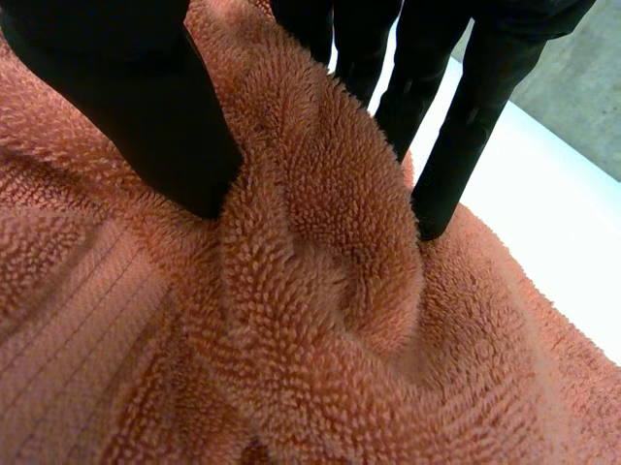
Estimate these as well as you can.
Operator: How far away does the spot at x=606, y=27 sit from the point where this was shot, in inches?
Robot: 19.8 in
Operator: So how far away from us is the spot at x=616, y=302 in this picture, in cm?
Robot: 26.9 cm
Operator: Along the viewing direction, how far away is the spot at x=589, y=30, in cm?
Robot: 51.5 cm
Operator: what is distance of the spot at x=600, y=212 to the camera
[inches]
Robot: 15.5 in
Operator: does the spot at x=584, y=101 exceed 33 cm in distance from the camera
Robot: Yes
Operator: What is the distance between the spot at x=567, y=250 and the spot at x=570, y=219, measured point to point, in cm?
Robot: 6.1 cm
